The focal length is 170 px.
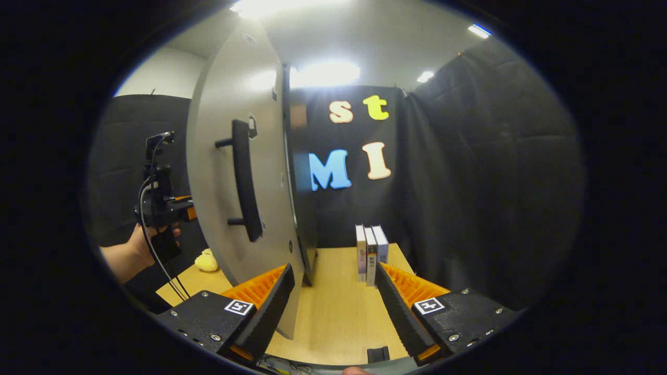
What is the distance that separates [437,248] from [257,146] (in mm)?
970

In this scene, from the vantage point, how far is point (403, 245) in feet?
3.291

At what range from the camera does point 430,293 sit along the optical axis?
0.244ft

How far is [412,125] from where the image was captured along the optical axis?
1.007 m

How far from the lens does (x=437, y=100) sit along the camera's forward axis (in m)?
0.771

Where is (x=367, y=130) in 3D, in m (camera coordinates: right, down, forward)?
(0.244, -0.512, 1.137)

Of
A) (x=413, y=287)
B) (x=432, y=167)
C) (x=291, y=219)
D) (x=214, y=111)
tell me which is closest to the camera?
(x=413, y=287)

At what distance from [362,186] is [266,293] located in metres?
1.024

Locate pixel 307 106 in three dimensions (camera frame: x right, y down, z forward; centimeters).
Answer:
(-22.1, -77.7, 116.5)

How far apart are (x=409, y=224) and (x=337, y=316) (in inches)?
31.48

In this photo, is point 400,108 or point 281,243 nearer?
point 281,243

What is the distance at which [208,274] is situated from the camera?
20.67 inches

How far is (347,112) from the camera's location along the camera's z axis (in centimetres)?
116.7

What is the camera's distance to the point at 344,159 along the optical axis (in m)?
1.113

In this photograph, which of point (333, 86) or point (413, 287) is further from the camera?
point (333, 86)

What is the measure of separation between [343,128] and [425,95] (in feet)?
2.302

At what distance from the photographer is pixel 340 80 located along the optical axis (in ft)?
3.987

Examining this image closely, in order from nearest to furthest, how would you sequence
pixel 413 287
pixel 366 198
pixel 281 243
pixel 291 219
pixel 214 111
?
1. pixel 413 287
2. pixel 214 111
3. pixel 281 243
4. pixel 291 219
5. pixel 366 198

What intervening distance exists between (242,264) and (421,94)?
139.0 cm

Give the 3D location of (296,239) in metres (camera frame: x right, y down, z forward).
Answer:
(-0.114, 0.161, 0.466)

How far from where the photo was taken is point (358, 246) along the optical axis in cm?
50.2

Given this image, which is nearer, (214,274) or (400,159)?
(214,274)

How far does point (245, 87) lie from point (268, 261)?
1.064ft
